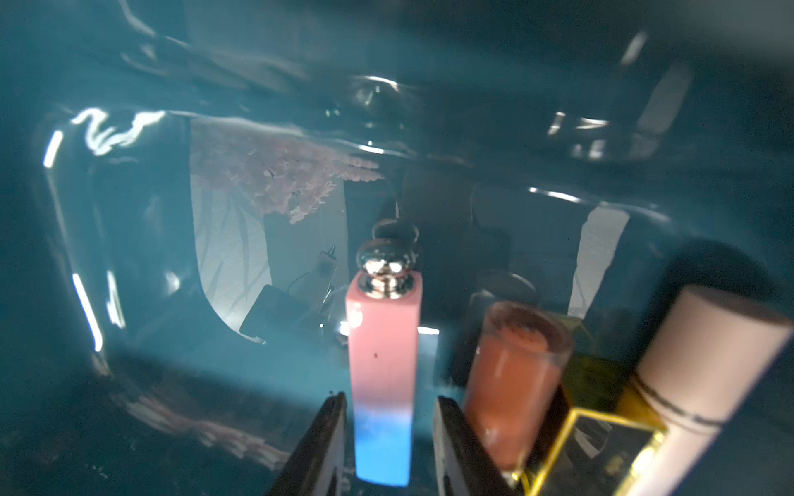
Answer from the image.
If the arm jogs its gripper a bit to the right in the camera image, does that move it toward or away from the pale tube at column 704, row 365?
toward
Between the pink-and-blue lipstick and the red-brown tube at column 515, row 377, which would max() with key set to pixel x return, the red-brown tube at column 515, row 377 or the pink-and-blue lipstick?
the red-brown tube
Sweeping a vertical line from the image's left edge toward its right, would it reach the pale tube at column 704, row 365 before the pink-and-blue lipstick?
no
